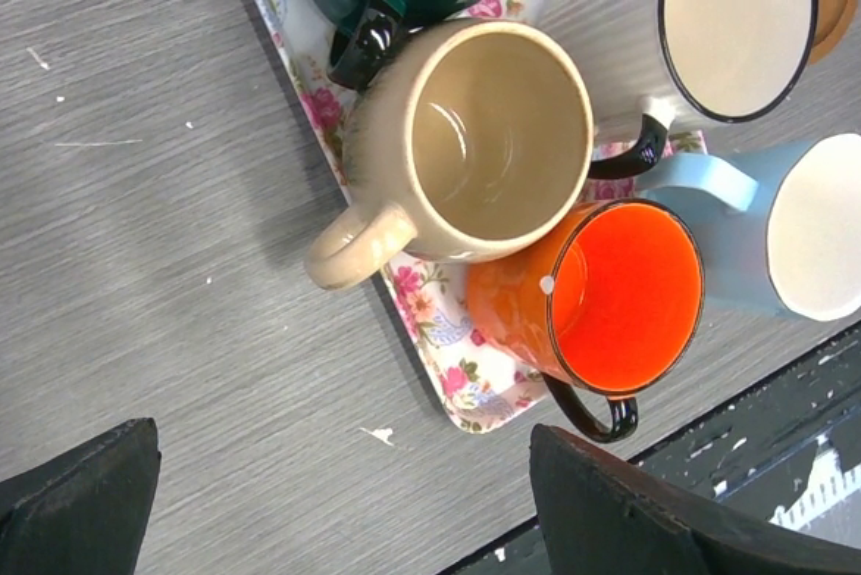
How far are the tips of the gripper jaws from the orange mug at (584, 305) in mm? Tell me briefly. 256 millimetres, roughly.
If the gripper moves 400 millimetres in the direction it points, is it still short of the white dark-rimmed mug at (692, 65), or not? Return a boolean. False
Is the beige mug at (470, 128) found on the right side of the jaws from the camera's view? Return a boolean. True
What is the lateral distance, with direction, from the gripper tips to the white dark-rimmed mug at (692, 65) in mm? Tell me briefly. 148 millimetres to the right or so.
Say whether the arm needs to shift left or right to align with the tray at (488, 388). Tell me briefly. Right, as far as I can tell.
